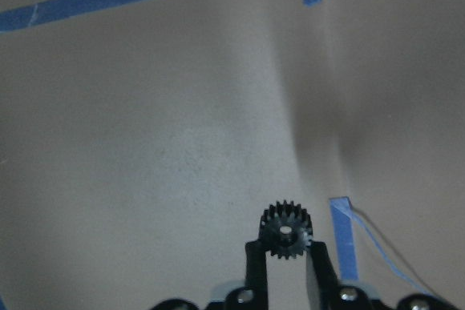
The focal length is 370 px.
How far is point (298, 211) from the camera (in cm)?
16.7
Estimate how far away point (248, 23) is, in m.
0.179
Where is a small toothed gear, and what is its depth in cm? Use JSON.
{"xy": [285, 231], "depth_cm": 16.9}
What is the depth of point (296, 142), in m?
0.196
